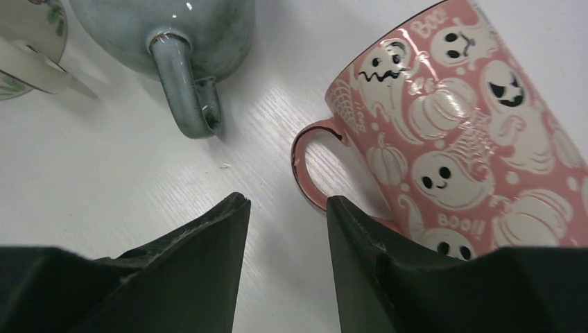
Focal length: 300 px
In which horizontal direction must the grey-blue mug seen at (187, 35) be translated to be centred in the frame?
(A) left
(B) right
Answer: B
The grey-blue mug seen at (187, 35) is the destination. Which way should the pink ghost-print mug seen at (451, 139) be pushed: left or right?
(A) left
(B) right
Answer: A
To place the grey-blue mug seen at (187, 35) at the pink ghost-print mug seen at (451, 139), would a person move it down or up in the picture?
(A) up
(B) down
Answer: B
